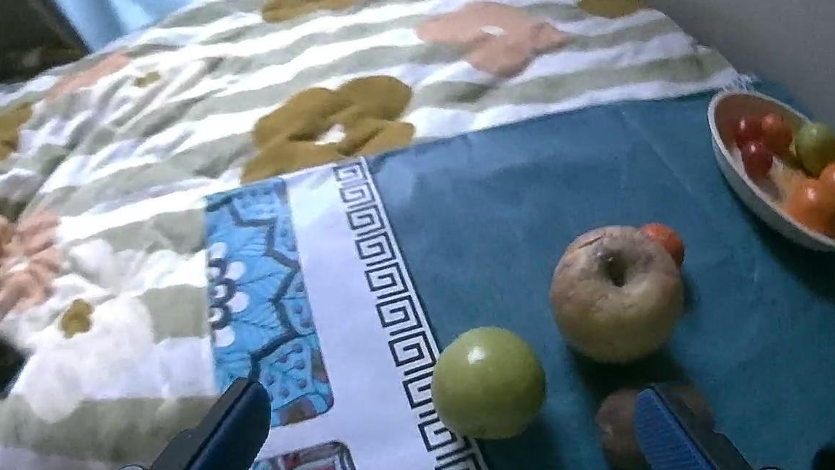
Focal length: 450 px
Of two statements, 'the blue cloth at pixel (781,325) is left of the centre' and 'the blue cloth at pixel (781,325) is right of the centre', which is true, the first or the second?
=> The second.
Suppose a robot drags the blue cloth at pixel (781,325) a little to the left. Relative to the image, is that away from the centre or toward the centre?
=> Toward the centre.
